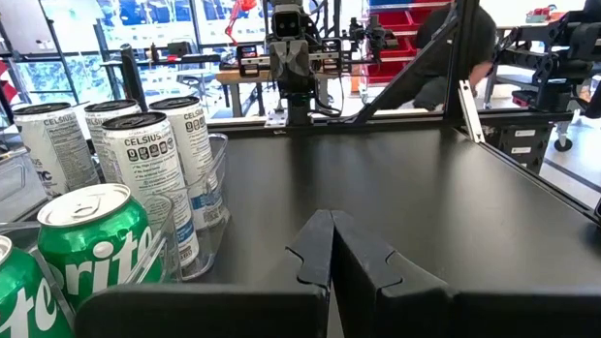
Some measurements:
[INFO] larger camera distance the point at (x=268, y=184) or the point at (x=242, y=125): The point at (x=242, y=125)
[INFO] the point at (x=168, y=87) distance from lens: 3.14 m
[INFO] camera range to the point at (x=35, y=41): 3.23 m
